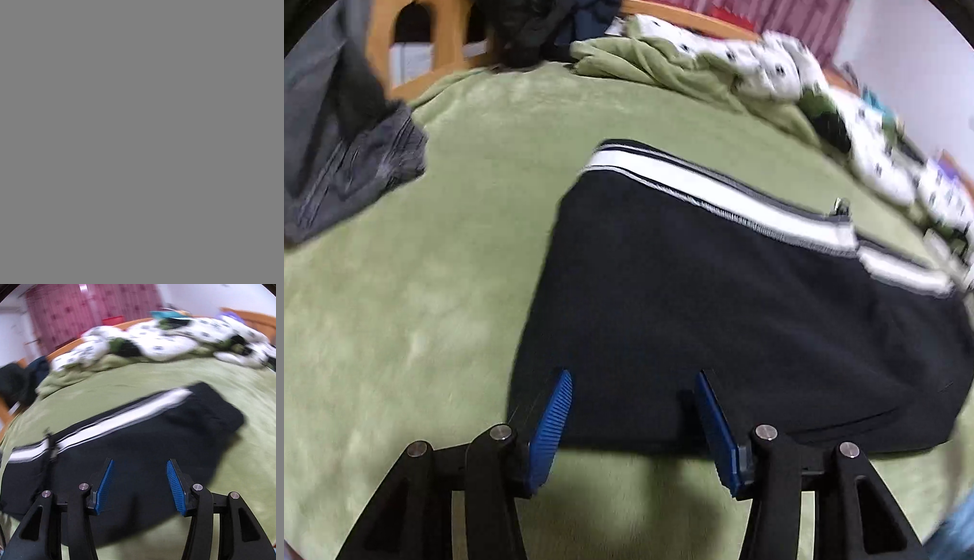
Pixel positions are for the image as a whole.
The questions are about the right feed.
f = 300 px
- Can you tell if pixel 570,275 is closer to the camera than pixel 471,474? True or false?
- False.
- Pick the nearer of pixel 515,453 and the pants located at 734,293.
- Pixel 515,453.
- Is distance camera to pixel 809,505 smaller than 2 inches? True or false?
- False.
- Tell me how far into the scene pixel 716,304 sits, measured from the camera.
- 6.4 inches.
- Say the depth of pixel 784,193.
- 13.6 inches.
